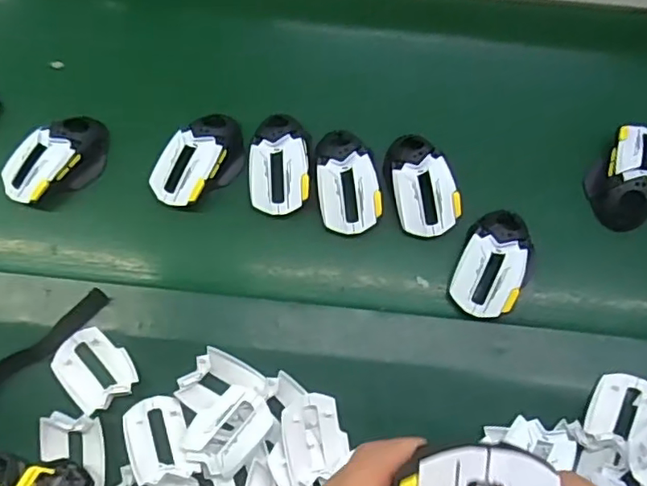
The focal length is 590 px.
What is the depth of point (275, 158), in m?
0.61
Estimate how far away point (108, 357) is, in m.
0.56
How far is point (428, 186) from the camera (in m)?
0.61
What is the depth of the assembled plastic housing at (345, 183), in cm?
62.4
